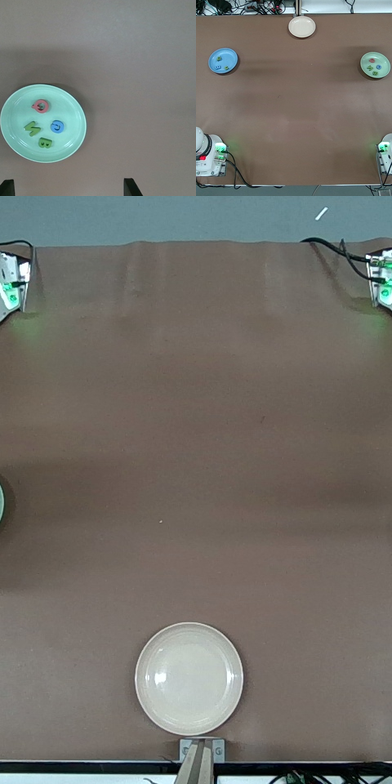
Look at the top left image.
Query: How far to go forward till I'm level with the pinkish red letter near x=40, y=105?
[a] 27.7 cm [b] 213.1 cm [c] 107.9 cm [d] 54.6 cm
Result: [a] 27.7 cm
Query: How far above or below the gripper's pointing line is the pinkish red letter near x=40, y=105 in the wrist camera image?
[a] down 4.8 cm [b] up 4.8 cm
Result: [b] up 4.8 cm
Query: How far forward is the blue letter near x=57, y=126, measured from the fingertips along where the gripper points?
[a] 116.4 cm [b] 28.4 cm [c] 57.5 cm
Result: [b] 28.4 cm
